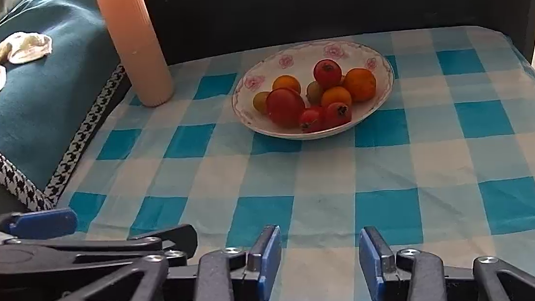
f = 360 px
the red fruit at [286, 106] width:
4.0 cm
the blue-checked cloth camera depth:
32.3 cm
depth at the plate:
46.7 cm
